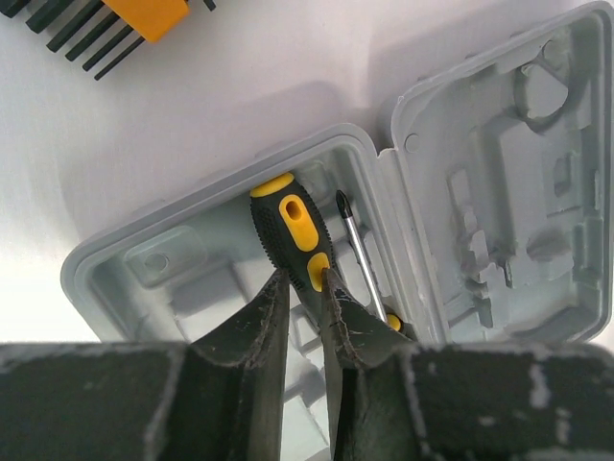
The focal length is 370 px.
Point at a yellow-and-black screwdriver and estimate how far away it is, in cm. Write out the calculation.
Position in the image: (291, 228)
Edges: (272, 263), (328, 235)
Span in the image = √((328 - 272)² + (263 - 235)²) = 63 px
Real span ≈ 2.5 cm
Distance = focal length · real span / span in the image = 370 · 2.5 / 63 = 14.7 cm
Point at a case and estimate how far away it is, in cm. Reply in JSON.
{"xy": [483, 204], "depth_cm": 19.1}
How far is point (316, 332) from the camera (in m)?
0.180
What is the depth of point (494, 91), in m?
0.176
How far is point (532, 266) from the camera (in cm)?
20.9
